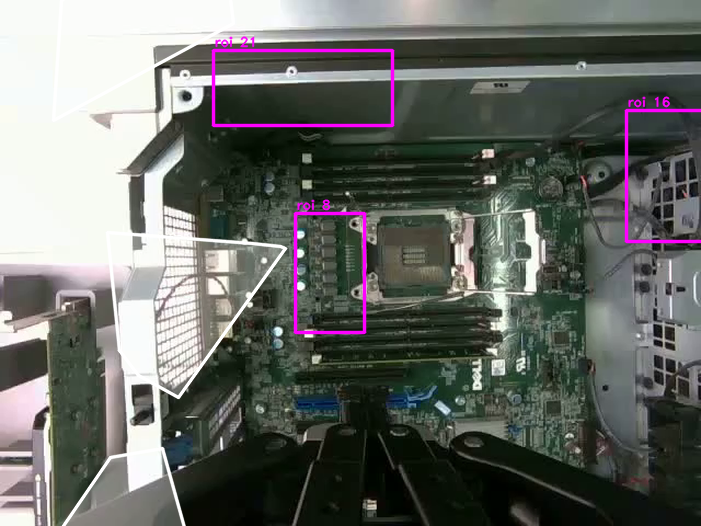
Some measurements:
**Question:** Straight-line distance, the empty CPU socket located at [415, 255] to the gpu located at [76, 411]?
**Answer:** 0.279 m

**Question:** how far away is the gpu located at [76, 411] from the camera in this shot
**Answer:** 0.308 m

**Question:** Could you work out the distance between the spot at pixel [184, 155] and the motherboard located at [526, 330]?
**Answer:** 0.290 m

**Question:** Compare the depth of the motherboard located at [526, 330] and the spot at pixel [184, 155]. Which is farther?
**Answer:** the motherboard located at [526, 330]

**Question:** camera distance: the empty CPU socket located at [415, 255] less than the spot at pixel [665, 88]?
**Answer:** nope

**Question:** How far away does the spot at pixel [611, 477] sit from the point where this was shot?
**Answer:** 0.361 m

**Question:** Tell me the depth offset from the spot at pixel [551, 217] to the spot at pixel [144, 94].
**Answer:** -0.158 m

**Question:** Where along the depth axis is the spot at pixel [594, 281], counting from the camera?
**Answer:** 0.366 m

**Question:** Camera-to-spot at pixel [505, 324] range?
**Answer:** 0.356 m

